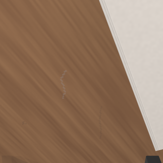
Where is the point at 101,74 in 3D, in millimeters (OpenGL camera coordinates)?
(8, 3, -103)

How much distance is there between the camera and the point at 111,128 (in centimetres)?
11.6

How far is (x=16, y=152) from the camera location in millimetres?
126

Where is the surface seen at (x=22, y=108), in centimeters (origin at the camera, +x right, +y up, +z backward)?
(-2.6, -1.2, -11.3)

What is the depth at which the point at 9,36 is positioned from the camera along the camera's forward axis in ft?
0.32

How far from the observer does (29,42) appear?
0.319 ft

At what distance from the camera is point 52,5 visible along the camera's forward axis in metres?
0.09

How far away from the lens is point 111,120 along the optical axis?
11.4 centimetres

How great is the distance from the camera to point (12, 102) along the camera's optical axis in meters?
0.11

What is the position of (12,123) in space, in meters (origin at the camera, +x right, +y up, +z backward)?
(-0.032, -0.020, -0.117)

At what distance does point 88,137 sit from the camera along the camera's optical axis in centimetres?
11.9

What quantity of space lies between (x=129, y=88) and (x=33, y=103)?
42 mm

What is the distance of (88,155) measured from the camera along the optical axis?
0.12 m

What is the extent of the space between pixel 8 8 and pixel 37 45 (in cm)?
1.7
